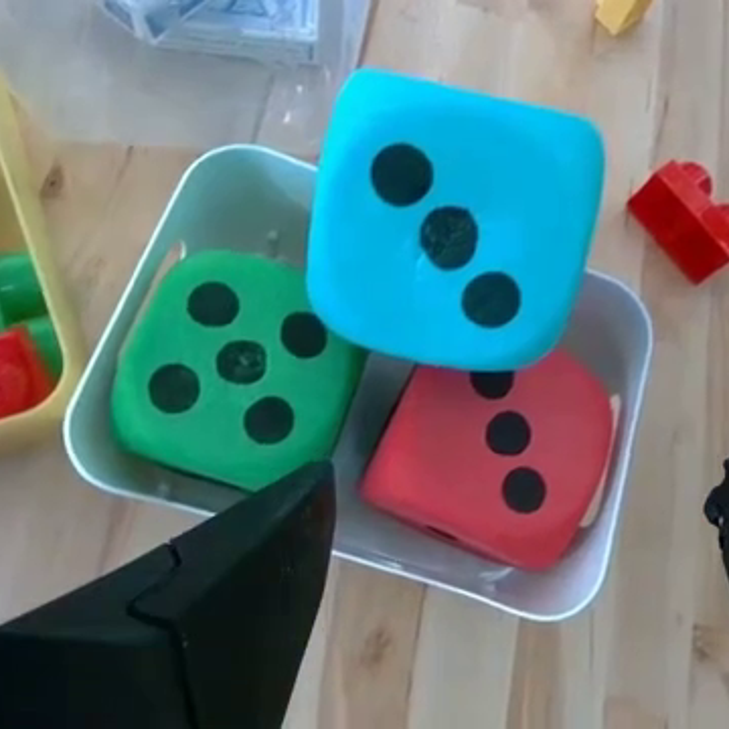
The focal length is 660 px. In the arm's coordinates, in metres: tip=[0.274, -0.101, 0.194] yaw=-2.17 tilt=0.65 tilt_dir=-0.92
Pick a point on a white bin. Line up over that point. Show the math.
White bin: at (537, 588)
Spot straight below the gripper: (404, 520)
Offset right in the picture ≈ 0.057 m
Offset up in the picture ≈ -0.025 m
Picture right, in the arm's axes = (cos(yaw), sin(yaw)) = (cos(-2.17), sin(-2.17)) = (-0.564, -0.826)
Picture up, in the arm's axes = (-sin(yaw), cos(yaw)) = (0.826, -0.564)
Move = offset right × picture right + offset up × picture up = 0.057 × (-0.564, -0.826) + (-0.025) × (0.826, -0.564) = (-0.053, -0.033) m
Target = tip + move = (0.274, -0.101) + (-0.053, -0.033) = (0.221, -0.134) m
Length of the move = √((-0.053)² + (-0.033)²) = 0.062 m
Lined up before moving (within 0.02 m)? 0.062 ≥ 0.02, so no
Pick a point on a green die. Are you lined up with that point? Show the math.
Green die: at (225, 375)
Spot straight below the gripper: (404, 520)
Offset right in the picture ≈ -0.066 m
Offset up in the picture ≈ 0.048 m
Picture right, in the arm's axes = (cos(yaw), sin(yaw)) = (cos(-2.17), sin(-2.17)) = (-0.564, -0.826)
Picture up, in the arm's axes = (-sin(yaw), cos(yaw)) = (0.826, -0.564)
Move = offset right × picture right + offset up × picture up = -0.066 × (-0.564, -0.826) + 0.048 × (0.826, -0.564) = (0.077, 0.027) m
Target = tip + move = (0.274, -0.101) + (0.077, 0.027) = (0.351, -0.074) m
Length of the move = √(0.077² + 0.027²) = 0.082 m
Lined up (within 0.02 m)? 0.082 ≥ 0.02, so no
